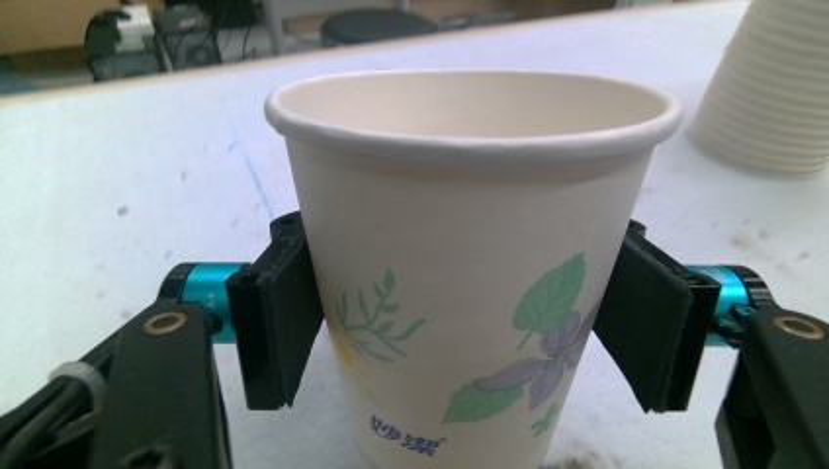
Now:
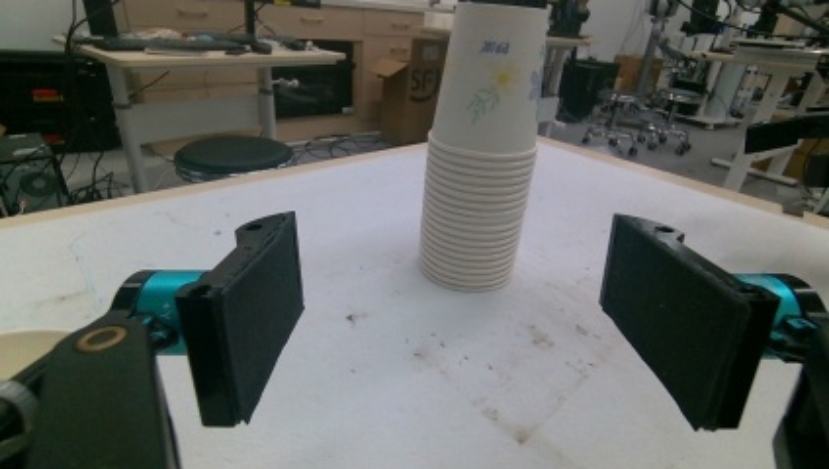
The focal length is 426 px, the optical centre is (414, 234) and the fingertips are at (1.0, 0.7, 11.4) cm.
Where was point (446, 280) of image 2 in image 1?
[742, 160]
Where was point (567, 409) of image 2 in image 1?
out of view
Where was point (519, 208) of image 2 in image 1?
out of view
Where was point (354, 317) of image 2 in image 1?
[637, 191]
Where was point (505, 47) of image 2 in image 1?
out of view
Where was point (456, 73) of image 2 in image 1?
out of view
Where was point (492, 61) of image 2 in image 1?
out of view
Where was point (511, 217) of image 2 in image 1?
out of view
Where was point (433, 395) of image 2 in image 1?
[777, 292]
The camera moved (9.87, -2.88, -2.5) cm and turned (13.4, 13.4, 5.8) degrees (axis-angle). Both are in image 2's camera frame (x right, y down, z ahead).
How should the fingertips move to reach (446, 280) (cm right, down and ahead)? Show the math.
Same point in image 1: (742, 160)
Lens distortion: small
Corrected for the turn = (742, 160) rotated by (-13.4, -13.4, -5.8) degrees = (598, 240)
Shift in x = 598 - 446 = 152 px
Pixels from centre = 598 - 414 = 184 px
Depth = (focal length · move right - pixels from centre · move ahead) / shift = (426 · 9.87 - 184 · (-2.5)) / 152 = (4204.62 - (-460)) / 152 = 4664.62 / 152 = 30.7 cm
Right of the camera = (x - centre x) · depth / focal length = (446 - 414) · 30.7 / 426 = 2.3 cm
Down from the camera = (y - centre y) · depth / focal length = (280 - 234) · 30.7 / 426 = 3.3 cm
Offset = (right, down, depth) - fingertips = (2.3, 3.3, 30.7) - (1.0, 0.7, 11.4) = (1.3, 2.6, 19.3) cm
Between the fingers? no
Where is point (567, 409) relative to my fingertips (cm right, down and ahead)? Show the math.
Same point in image 1: out of view, so can't triangulate
Depth ≈ 21.4 cm
Right of the camera ≈ 7.8 cm
Down from the camera ≈ 8.9 cm
Offset = (right, down, depth) - fingertips = (7.8, 8.9, 21.4) - (1.0, 0.7, 11.4) = (6.8, 8.2, 10.0) cm
Between the fingers? no
